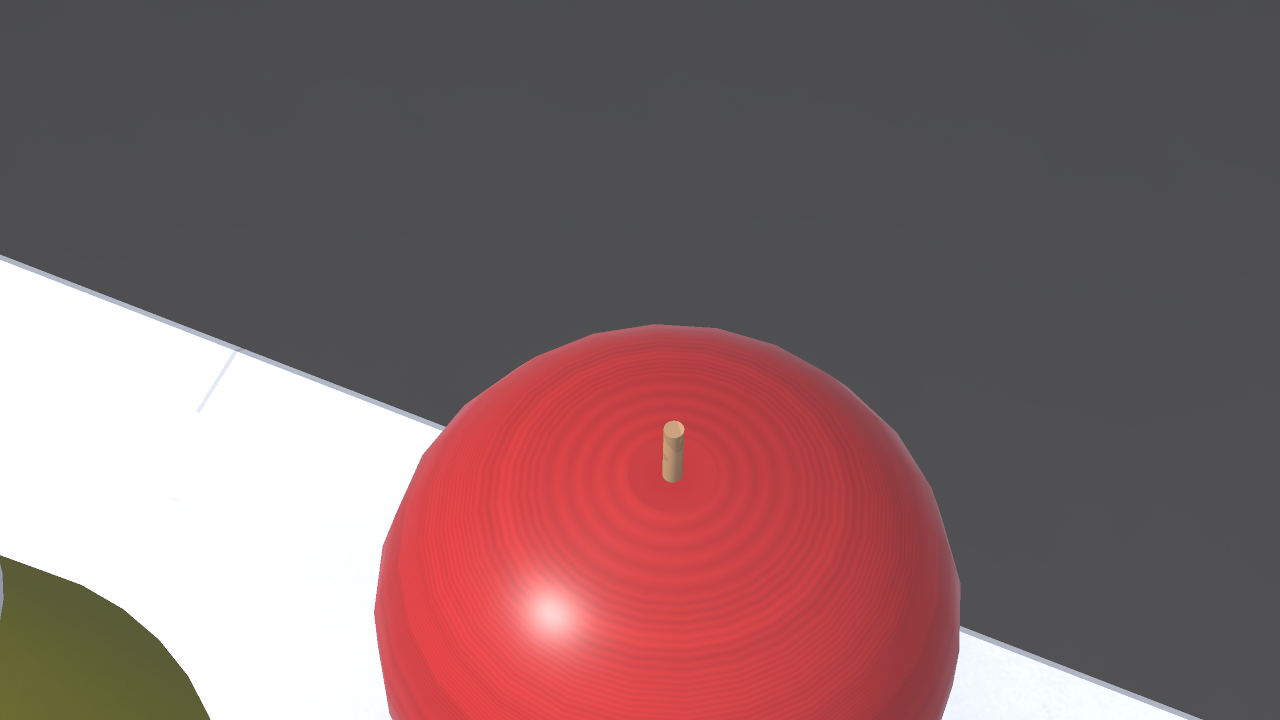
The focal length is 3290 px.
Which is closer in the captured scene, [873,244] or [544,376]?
[544,376]

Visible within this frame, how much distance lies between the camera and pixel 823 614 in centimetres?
40.2

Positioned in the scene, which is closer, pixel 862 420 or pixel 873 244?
pixel 862 420

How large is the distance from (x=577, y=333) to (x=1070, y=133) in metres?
0.234

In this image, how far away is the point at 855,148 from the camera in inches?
55.16

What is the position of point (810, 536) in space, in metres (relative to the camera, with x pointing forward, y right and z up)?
(0.405, 0.021, -0.022)

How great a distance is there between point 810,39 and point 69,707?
115.8cm

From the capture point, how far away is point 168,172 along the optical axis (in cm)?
139.0

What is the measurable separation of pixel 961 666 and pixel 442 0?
3.288ft

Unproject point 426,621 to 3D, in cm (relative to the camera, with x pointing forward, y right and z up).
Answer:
(41.2, -2.7, -3.3)

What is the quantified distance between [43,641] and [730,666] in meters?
0.122

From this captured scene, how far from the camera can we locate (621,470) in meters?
0.406

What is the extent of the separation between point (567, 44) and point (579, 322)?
147 mm

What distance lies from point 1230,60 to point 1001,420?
21.7cm

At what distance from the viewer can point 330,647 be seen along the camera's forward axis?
1.550 feet

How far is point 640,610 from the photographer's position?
399 millimetres

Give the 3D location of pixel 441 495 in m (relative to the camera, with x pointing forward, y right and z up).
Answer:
(0.417, -0.025, -0.017)

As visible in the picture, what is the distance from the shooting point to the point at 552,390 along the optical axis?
419 millimetres

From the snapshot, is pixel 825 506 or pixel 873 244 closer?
pixel 825 506

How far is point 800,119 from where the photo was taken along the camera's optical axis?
1409 mm

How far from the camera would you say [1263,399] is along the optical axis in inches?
52.44
